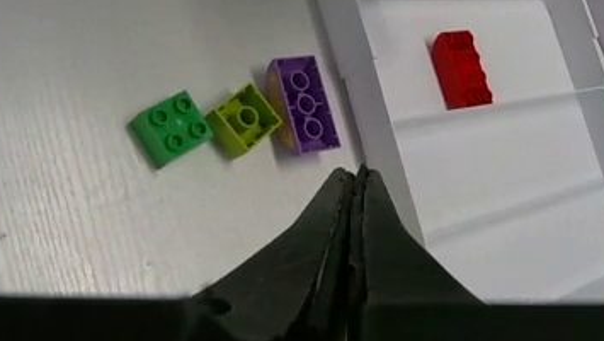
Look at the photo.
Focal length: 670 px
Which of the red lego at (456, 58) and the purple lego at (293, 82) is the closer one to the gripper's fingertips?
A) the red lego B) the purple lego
B
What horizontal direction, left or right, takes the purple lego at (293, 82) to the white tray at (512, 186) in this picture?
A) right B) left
A
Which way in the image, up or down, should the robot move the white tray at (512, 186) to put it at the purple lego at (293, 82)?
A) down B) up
B
